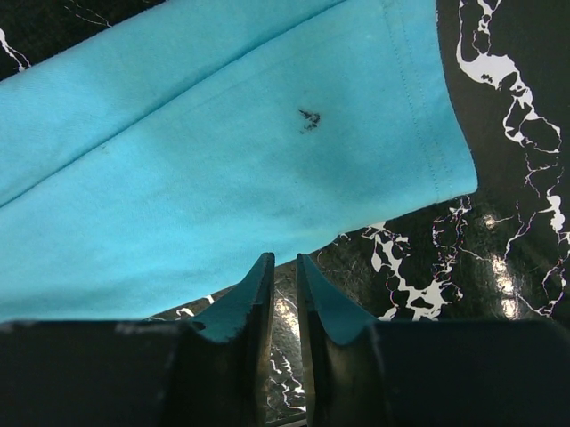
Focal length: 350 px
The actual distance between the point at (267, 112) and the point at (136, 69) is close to 6.6 cm.
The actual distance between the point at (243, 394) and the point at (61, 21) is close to 17.8 cm.
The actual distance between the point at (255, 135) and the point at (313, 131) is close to 3.1 cm.
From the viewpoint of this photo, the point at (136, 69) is 16.7 cm away.
